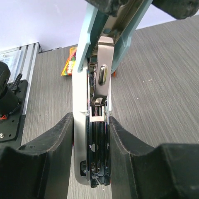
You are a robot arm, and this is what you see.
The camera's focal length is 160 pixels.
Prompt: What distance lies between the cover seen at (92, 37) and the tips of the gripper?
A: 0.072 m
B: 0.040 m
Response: A

